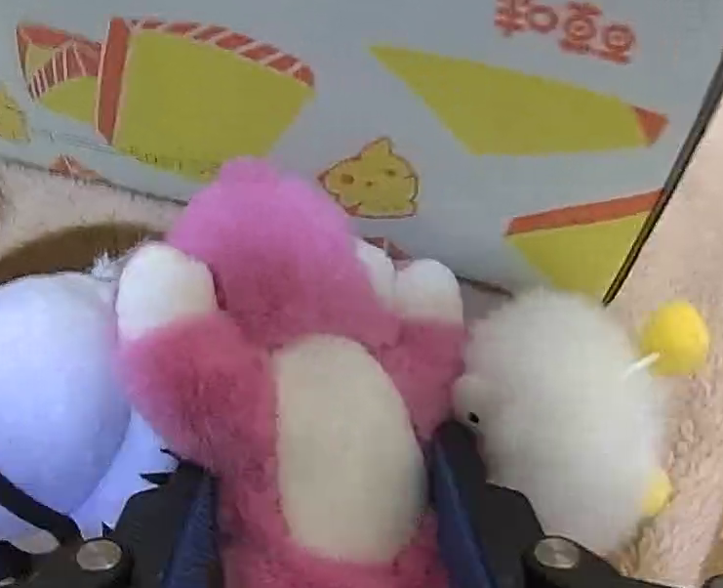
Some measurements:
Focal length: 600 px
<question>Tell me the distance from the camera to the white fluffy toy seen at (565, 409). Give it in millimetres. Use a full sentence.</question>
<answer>Looking through the camera, the white fluffy toy seen at (565, 409) is about 105 mm away.</answer>
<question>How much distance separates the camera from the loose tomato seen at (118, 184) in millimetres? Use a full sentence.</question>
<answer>I can't see the loose tomato here.</answer>
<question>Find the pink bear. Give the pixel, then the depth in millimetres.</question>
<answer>(320, 448), 97 mm</answer>
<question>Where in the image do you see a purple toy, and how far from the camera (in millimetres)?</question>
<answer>(19, 420), 106 mm</answer>
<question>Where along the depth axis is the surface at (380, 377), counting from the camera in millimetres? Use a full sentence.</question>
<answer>The depth at the surface at (380, 377) is 108 mm.</answer>
